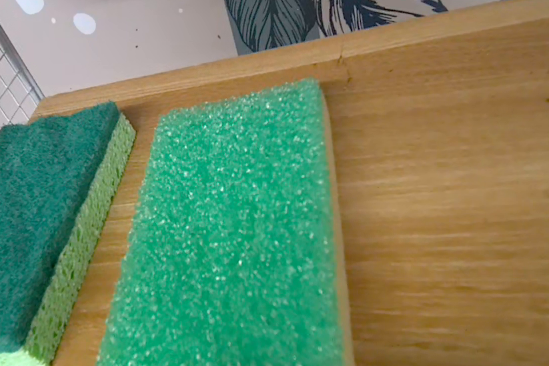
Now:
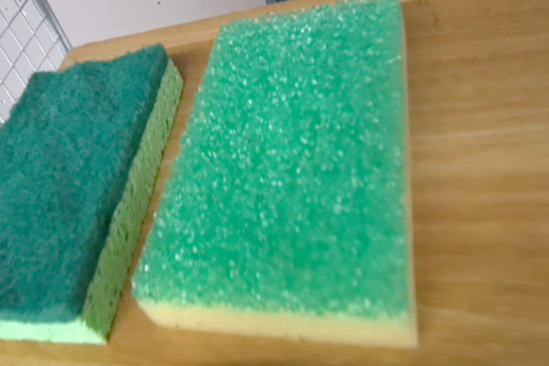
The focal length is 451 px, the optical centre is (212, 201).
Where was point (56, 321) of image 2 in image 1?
[3, 350]
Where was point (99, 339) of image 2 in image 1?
out of view
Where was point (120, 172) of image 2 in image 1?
[67, 218]
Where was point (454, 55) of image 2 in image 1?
[359, 112]
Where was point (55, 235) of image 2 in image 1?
[7, 275]
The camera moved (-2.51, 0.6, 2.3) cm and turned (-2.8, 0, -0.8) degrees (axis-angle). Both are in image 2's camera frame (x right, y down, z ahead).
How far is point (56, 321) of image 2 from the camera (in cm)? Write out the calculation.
In image 1: (3, 350)
Lens distortion: small, but non-square pixels can throw off triangulation
Estimated depth ≈ 12.7 cm
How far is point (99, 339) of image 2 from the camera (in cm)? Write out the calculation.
In image 1: out of view, so can't triangulate
Estimated depth ≈ 13.4 cm
